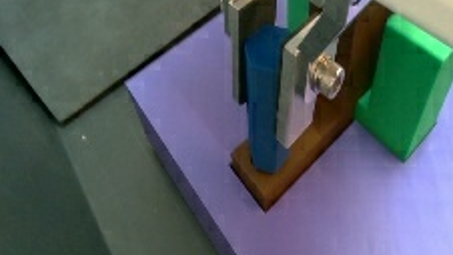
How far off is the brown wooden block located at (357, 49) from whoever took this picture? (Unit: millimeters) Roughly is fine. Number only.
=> 159
